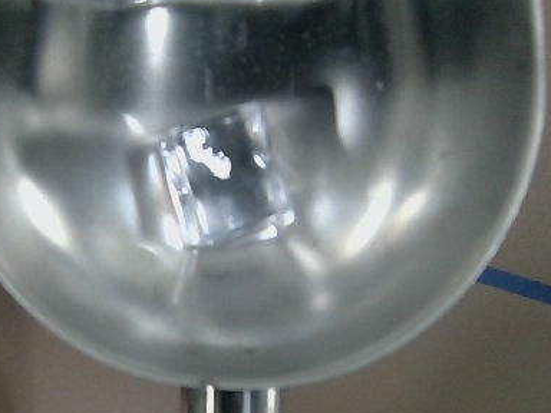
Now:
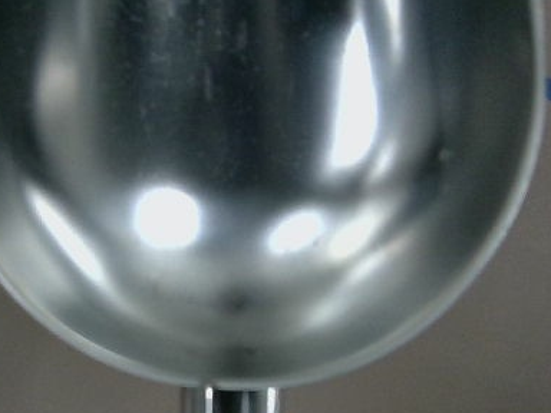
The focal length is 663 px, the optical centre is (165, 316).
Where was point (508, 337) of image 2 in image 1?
out of view
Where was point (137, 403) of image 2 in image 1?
out of view
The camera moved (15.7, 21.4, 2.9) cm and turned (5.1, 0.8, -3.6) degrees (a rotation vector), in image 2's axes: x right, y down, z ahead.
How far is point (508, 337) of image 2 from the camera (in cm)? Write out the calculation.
In image 1: out of view, so can't triangulate
Depth ≈ 40.0 cm
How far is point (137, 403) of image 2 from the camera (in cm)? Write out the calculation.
In image 1: out of view, so can't triangulate
Depth ≈ 40.2 cm
